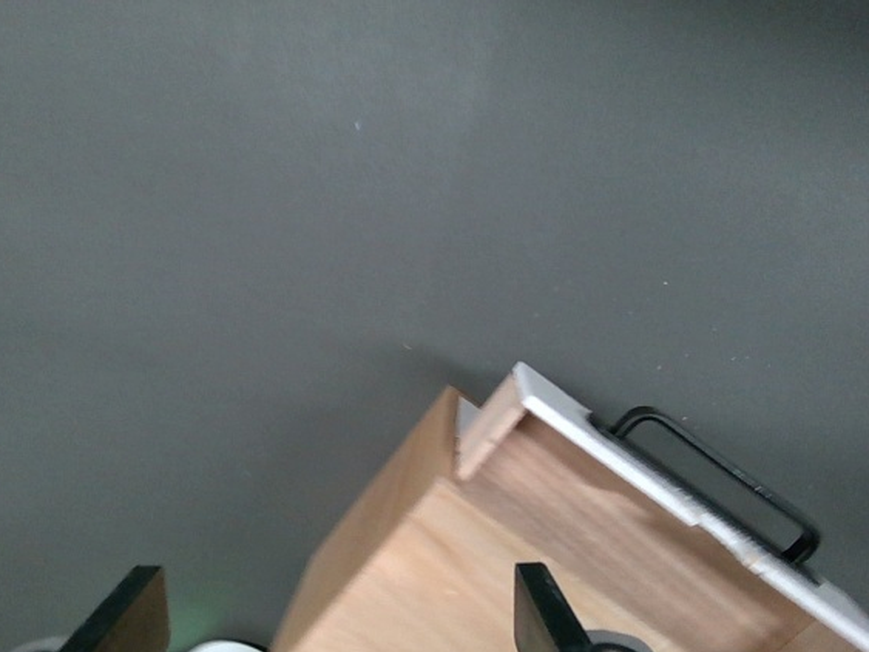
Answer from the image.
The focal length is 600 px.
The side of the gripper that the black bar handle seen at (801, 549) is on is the right.
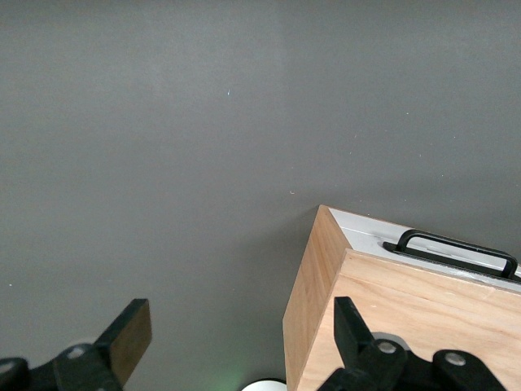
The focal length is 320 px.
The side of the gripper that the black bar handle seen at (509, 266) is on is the right.
